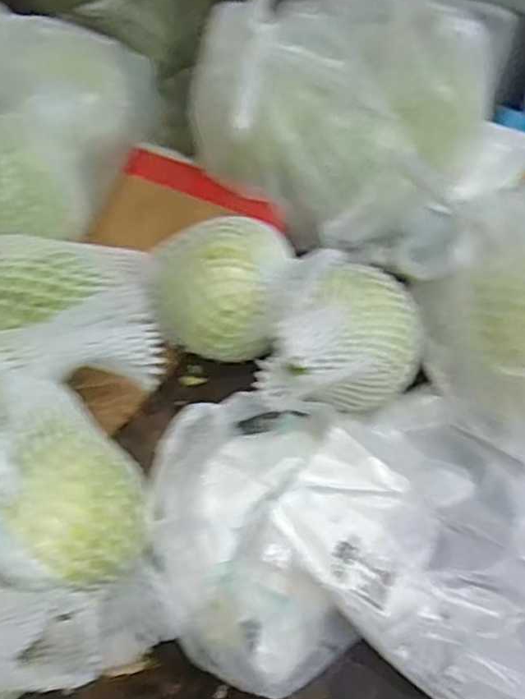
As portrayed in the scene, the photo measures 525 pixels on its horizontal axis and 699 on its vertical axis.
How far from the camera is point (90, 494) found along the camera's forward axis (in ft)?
1.478

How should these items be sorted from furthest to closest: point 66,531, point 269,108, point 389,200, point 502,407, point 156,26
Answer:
point 156,26, point 389,200, point 269,108, point 502,407, point 66,531

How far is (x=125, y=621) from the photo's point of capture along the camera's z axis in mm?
489

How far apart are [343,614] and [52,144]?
0.537 metres

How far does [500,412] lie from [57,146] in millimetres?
521

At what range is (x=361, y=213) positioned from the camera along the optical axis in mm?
727

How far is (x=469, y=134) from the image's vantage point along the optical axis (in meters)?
0.797

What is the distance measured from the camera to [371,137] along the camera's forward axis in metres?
0.701

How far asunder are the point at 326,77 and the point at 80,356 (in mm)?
410

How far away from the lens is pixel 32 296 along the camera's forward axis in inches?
22.97

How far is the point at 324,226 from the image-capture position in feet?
2.380

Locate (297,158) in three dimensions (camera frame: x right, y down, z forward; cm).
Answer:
(4.0, -21.3, 71.5)

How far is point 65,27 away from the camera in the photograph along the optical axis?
745 mm

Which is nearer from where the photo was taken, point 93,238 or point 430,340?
point 430,340

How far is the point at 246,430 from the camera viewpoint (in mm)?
612

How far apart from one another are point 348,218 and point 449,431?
0.276 m

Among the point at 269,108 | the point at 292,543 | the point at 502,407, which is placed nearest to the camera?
the point at 292,543

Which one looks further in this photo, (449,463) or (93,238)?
(93,238)

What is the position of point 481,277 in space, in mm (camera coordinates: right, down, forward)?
(202, -66, 567)

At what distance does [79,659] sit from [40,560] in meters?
0.073

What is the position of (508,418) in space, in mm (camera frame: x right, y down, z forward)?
(234, 66, 573)

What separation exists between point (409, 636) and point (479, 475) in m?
0.176

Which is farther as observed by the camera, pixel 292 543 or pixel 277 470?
pixel 277 470
